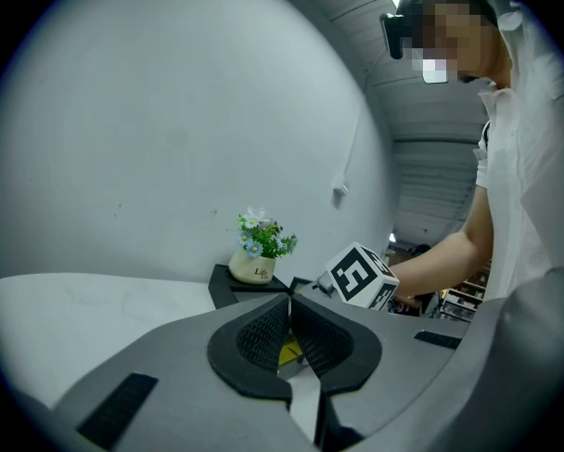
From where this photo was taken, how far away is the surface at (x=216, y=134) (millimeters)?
Looking through the camera, the surface at (x=216, y=134) is about 331 mm away.
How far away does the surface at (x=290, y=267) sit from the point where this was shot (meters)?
Along the camera's viewing axis, the surface at (x=290, y=267) is 0.62 m out.
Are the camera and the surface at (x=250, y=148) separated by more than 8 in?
yes
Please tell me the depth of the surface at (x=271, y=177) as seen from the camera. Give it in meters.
The depth of the surface at (x=271, y=177) is 0.47 m.
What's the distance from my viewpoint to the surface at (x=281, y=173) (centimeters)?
The distance from the camera to the surface at (x=281, y=173) is 49 cm.
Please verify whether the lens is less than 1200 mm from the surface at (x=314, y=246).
yes
